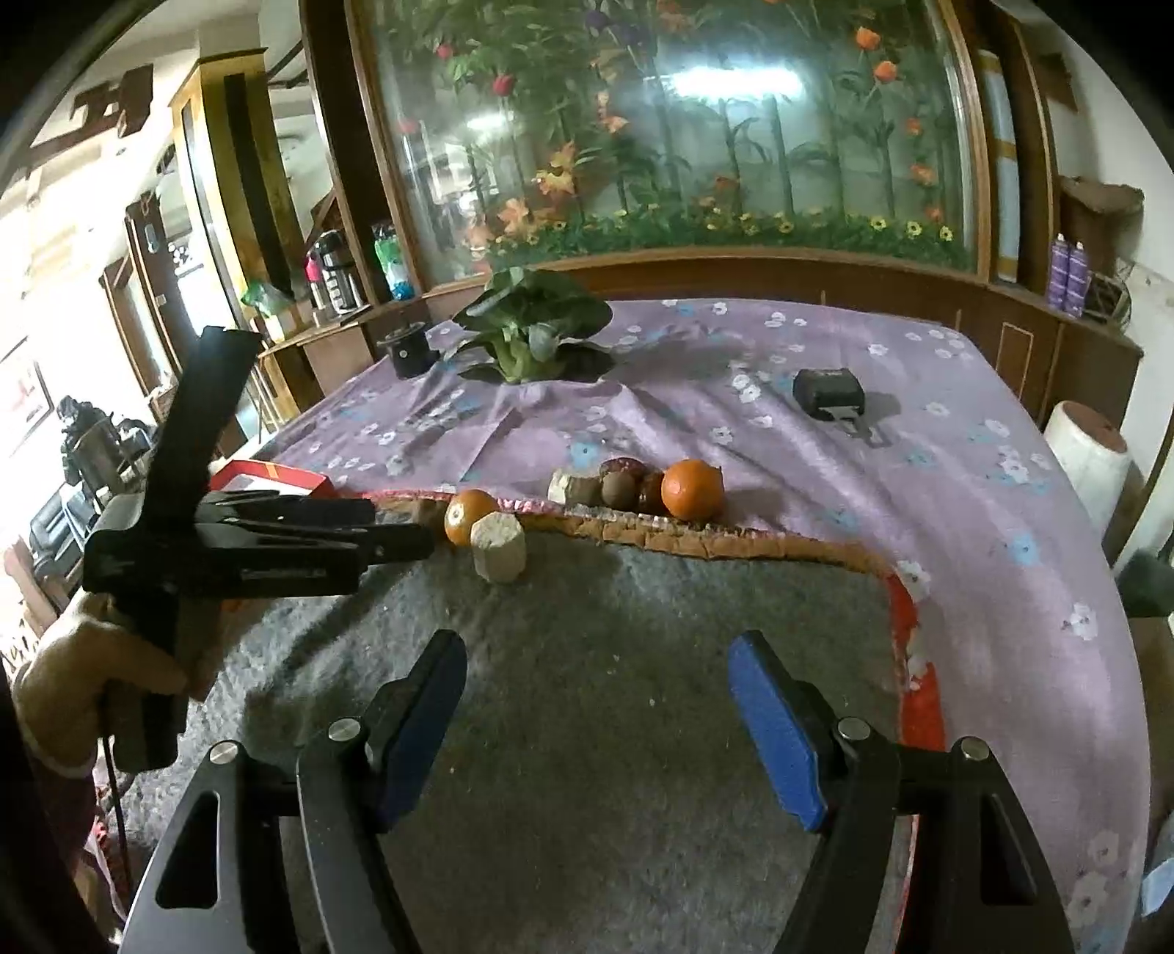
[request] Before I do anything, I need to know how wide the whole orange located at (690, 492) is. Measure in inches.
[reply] 1.3 in
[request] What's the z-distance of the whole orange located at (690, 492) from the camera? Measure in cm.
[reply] 23.2 cm
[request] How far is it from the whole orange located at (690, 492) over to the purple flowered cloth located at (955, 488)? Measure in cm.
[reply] 18.3 cm
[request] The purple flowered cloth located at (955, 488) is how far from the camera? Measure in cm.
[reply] 22.1 cm
